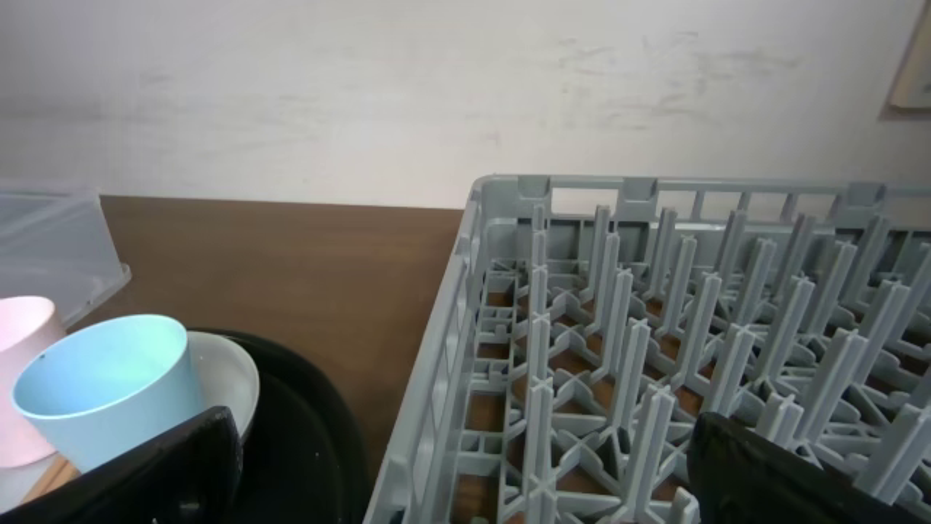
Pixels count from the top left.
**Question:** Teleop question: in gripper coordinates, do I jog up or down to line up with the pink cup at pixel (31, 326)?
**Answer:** For pointing at the pink cup at pixel (31, 326), the required vertical shift in the gripper frame is down.

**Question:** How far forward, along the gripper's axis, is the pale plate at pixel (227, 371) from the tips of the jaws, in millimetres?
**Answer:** Something like 214 mm.

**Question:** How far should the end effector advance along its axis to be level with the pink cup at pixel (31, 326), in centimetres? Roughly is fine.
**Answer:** About 17 cm.

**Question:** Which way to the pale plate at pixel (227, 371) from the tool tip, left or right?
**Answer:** That's left.

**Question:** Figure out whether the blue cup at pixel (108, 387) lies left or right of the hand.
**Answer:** I'd say left.

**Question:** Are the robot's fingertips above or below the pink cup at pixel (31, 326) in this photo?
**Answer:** The robot's fingertips appear below the pink cup at pixel (31, 326) in the photo.

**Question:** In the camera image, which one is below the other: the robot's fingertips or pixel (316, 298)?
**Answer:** The robot's fingertips appear below pixel (316, 298) in the camera image.

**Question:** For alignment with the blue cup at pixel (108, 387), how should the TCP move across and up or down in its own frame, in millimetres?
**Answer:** The sideways and vertical offset from the gripper's axis to the blue cup at pixel (108, 387) is 201 mm to the left and 105 mm down.

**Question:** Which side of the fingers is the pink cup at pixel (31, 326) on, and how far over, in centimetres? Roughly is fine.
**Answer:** I'd say 27 cm to the left.

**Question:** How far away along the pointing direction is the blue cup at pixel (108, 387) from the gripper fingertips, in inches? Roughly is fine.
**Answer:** About 5 in, forward only.

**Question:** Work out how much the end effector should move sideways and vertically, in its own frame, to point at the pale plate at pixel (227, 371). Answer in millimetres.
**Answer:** Move 178 mm to the left and 152 mm down.

